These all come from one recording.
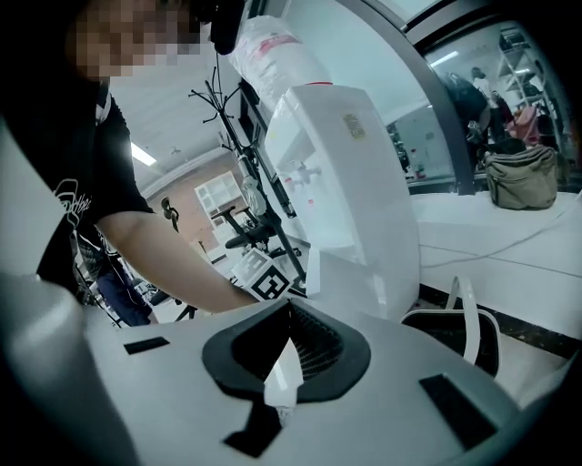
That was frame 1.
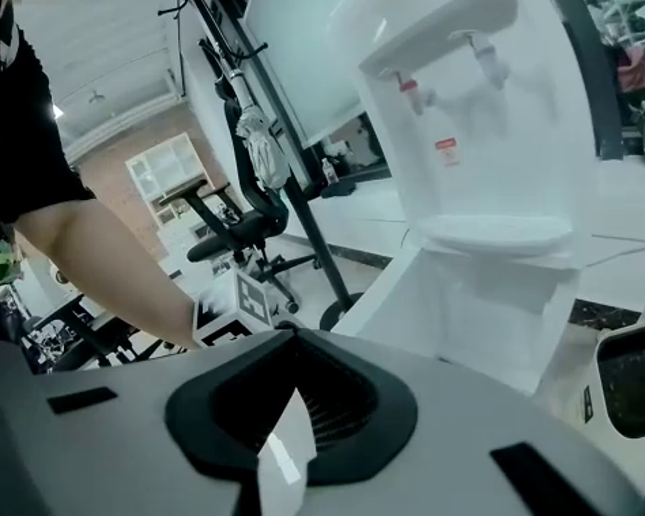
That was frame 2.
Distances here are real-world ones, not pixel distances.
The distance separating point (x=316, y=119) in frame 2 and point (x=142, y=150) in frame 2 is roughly 2953 mm.
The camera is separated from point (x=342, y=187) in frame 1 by 259 mm.
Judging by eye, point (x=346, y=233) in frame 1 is 360 mm from the camera.
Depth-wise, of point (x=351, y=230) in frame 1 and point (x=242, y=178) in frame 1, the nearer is point (x=351, y=230) in frame 1.
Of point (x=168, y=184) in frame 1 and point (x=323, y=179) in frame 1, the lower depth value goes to point (x=323, y=179) in frame 1.
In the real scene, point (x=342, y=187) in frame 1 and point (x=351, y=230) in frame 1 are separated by 96 mm, point to point.
